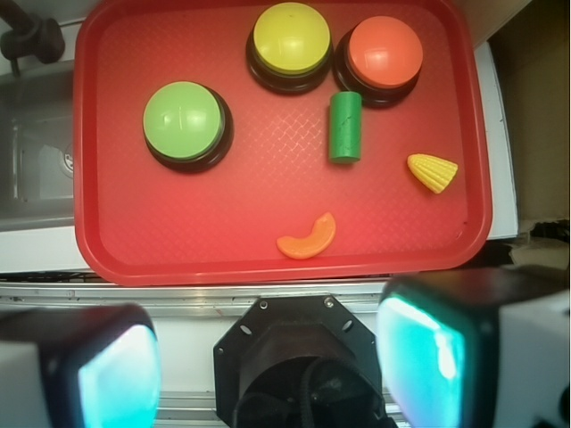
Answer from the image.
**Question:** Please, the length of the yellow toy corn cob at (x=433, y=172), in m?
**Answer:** about 0.045 metres

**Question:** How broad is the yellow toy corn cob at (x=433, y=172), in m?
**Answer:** about 0.028 metres

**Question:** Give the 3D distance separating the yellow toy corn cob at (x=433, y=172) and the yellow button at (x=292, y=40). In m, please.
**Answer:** about 0.179 metres

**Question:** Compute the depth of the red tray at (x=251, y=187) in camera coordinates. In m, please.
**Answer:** about 0.291 metres

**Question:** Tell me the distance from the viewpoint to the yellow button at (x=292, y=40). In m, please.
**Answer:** about 0.263 metres

